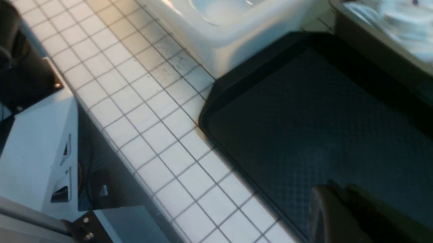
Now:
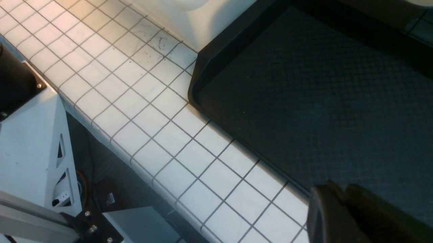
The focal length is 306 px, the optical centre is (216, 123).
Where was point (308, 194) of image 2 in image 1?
[297, 235]
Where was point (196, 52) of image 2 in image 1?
[213, 77]
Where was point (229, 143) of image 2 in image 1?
[230, 171]
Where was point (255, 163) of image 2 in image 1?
[252, 195]
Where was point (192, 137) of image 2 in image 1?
[197, 160]
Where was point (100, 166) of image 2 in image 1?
[98, 157]
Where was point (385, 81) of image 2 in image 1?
[386, 135]
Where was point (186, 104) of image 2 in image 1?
[195, 126]
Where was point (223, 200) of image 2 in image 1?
[216, 227]
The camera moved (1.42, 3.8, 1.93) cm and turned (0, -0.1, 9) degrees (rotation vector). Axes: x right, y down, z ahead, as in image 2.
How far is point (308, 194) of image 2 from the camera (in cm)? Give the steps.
Same point in image 1: (297, 235)
Lens distortion: small
Without the rotation = (297, 235) rotated by (0, 0.1, -9) degrees = (314, 221)
Parallax in y = 221 - 194 = 27 px
Pixels from centre = 221 - 123 = 98 px
Depth = (focal length * move down - pixels from centre * move ahead) / parallax = (306 * 3.8 - 98 * 1.93) / 27 = (1162.8 - 189.14) / 27 = 973.66 / 27 = 36.1 cm
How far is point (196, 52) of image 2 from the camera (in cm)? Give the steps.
Same point in image 1: (213, 77)
Lens distortion: small
Without the rotation = (213, 77) rotated by (0, 0.1, -9) degrees = (206, 78)
Parallax in y = 78 - 52 = 26 px
Pixels from centre = 78 - 123 = -45 px
Depth = (focal length * move down - pixels from centre * move ahead) / parallax = (306 * 3.8 - (-45) * 1.93) / 26 = (1162.8 - (-86.85)) / 26 = 1249.65 / 26 = 48.1 cm
